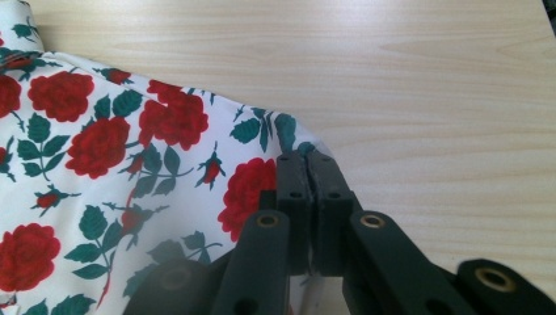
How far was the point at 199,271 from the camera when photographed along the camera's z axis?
56 mm

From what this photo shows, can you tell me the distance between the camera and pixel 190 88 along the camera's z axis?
174 mm

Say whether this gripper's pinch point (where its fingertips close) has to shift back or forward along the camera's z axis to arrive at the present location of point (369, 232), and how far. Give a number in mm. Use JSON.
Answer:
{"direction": "back", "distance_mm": 45}

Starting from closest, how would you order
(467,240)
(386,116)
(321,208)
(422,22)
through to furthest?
(321,208), (467,240), (386,116), (422,22)

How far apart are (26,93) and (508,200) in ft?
0.912

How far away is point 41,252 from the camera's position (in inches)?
5.58

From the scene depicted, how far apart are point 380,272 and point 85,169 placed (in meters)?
0.166

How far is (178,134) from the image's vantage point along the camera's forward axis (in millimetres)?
160

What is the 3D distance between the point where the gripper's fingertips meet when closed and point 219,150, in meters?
0.061

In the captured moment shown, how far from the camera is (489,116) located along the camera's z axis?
0.535 ft

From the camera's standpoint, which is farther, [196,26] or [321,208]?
[196,26]

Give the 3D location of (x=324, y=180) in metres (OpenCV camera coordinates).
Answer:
(0.015, 0.007, 0.088)

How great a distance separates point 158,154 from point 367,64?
13.7 centimetres

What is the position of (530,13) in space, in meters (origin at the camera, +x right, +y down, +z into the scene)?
(0.170, -0.096, 0.191)

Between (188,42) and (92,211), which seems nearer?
(92,211)

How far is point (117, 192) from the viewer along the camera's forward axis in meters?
0.155

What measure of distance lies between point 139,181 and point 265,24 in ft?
0.429

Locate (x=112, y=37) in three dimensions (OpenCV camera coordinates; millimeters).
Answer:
(-115, -83, 197)

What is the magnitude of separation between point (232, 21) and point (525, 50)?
0.191 m

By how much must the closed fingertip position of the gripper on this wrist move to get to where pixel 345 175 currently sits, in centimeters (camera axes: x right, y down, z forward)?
(2.8, 0.3, 4.1)

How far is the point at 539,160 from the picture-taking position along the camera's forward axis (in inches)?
5.99

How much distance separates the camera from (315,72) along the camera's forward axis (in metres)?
0.179

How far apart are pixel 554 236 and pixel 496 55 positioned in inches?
4.36

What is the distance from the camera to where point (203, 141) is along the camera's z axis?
0.525ft

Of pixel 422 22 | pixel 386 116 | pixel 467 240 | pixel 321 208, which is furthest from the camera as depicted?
pixel 422 22

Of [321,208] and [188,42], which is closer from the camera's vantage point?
[321,208]

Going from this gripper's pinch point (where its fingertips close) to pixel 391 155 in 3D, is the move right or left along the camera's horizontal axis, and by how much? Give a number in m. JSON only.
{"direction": "right", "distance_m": 0.054}
